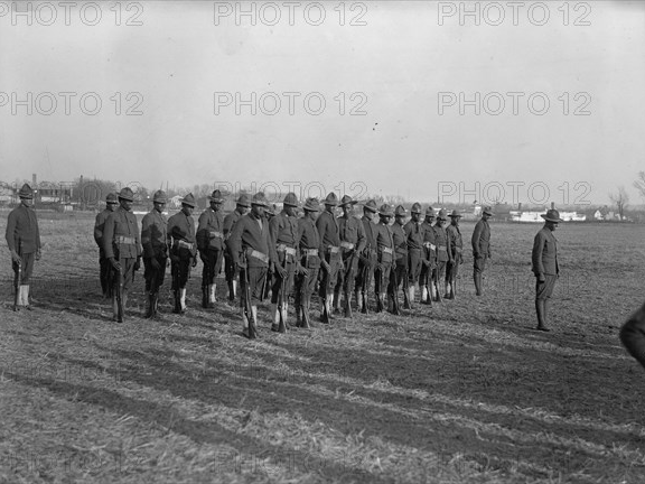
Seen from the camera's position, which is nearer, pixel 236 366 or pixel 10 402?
pixel 10 402

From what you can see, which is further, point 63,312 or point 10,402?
point 63,312

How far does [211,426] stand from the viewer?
20.1ft

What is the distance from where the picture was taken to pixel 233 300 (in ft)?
47.6

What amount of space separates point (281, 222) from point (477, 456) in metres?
6.52

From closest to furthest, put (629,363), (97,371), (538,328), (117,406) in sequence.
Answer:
1. (117,406)
2. (97,371)
3. (629,363)
4. (538,328)

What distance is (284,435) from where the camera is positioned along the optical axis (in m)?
5.97

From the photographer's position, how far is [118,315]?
38.0 ft

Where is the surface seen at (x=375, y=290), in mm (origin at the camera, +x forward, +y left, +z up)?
(14068, -1198, -1098)

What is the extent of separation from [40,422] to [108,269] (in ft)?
26.8

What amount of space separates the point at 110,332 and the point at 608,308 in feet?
37.6

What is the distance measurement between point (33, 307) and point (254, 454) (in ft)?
29.9

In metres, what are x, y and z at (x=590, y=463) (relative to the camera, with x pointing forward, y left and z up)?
(5.57, -2.39, -1.97)

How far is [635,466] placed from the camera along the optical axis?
18.3 ft

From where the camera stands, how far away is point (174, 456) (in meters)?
5.37

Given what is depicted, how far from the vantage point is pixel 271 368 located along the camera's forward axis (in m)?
8.52

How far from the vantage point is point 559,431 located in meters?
6.36

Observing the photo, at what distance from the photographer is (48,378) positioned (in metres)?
7.68

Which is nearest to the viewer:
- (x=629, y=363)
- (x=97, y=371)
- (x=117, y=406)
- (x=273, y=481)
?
(x=273, y=481)

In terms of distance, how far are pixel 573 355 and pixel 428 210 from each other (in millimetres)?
7099

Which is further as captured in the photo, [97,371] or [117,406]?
[97,371]

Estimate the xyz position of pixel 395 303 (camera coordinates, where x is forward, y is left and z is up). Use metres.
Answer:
(13.88, -1.63, -1.36)

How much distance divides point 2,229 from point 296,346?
1262 inches
